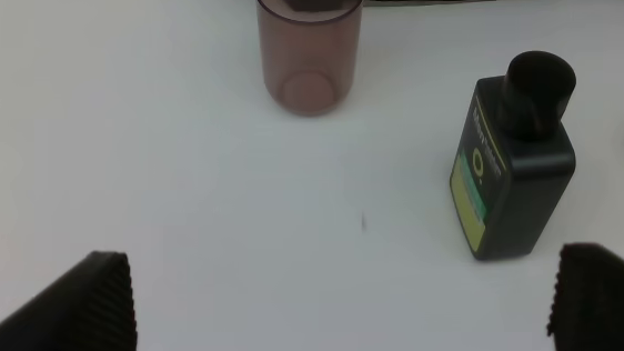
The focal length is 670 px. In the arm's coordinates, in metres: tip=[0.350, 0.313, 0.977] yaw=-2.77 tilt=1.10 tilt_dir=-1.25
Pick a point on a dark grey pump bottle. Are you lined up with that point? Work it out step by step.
Dark grey pump bottle: pixel (513, 161)
Going straight down, the gripper lands: below the picture
Gap right in the picture ≈ 0.106 m
Gap up in the picture ≈ 0.136 m
Picture right, in the arm's axes = (cos(yaw), sin(yaw)) = (cos(-2.77), sin(-2.77)) = (-0.932, -0.363)
Picture up, in the arm's axes = (-sin(yaw), cos(yaw)) = (0.363, -0.932)
Move = gap right * picture right + gap up * picture up = 0.106 * (-0.932, -0.363) + 0.136 * (0.363, -0.932) = (-0.049, -0.165) m
New position = tip + move = (0.350, 0.313) + (-0.049, -0.165) = (0.301, 0.148) m
Length of the move = sqrt((-0.049)^2 + (-0.165)^2) = 0.172 m
Lined up (within 0.02 m)? 0.172 >= 0.02, so no
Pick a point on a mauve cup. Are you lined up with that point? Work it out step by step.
Mauve cup: pixel (309, 34)
Going straight down, the gripper lands: below the picture
Gap right in the picture ≈ 0.006 m
Gap up in the picture ≈ 0.236 m
Picture right, in the arm's axes = (cos(yaw), sin(yaw)) = (cos(-2.77), sin(-2.77)) = (-0.932, -0.363)
Picture up, in the arm's axes = (-sin(yaw), cos(yaw)) = (0.363, -0.932)
Move = gap right * picture right + gap up * picture up = 0.006 * (-0.932, -0.363) + 0.236 * (0.363, -0.932) = (0.080, -0.222) m
New position = tip + move = (0.350, 0.313) + (0.080, -0.222) = (0.430, 0.091) m
Length of the move = sqrt(0.080^2 + (-0.222)^2) = 0.236 m
Lined up (within 0.02 m)? 0.236 >= 0.02, so no
